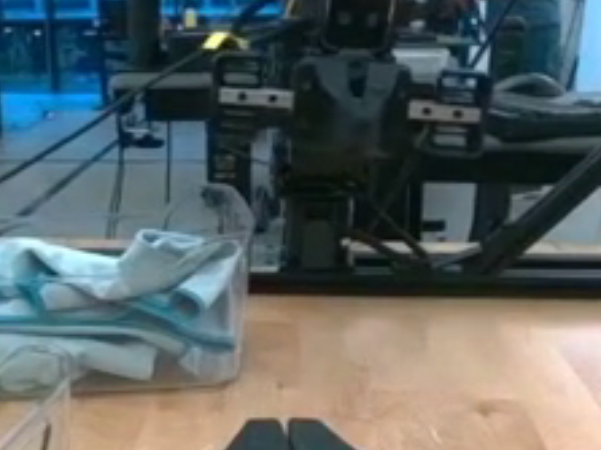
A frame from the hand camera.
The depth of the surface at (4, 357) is 536 mm.
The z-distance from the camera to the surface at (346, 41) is 603 mm.
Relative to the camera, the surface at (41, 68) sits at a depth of 4970 mm.
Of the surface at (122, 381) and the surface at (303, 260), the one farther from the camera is the surface at (303, 260).
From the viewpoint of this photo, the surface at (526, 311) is 724 mm away.
